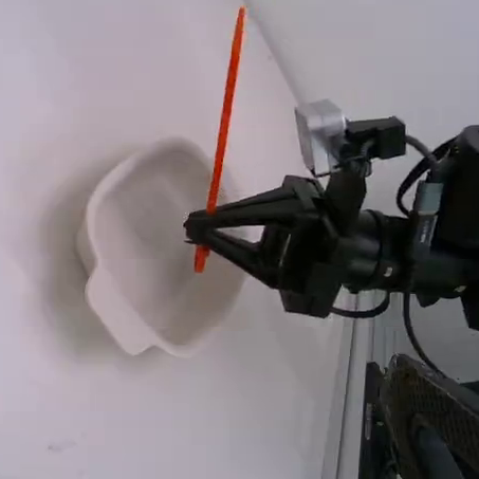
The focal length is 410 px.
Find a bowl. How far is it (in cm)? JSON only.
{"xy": [111, 290], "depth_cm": 25.5}
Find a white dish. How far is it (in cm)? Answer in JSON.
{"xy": [111, 321], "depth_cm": 24.8}
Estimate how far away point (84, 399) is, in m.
0.263
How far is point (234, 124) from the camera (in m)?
0.588
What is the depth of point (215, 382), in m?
0.368
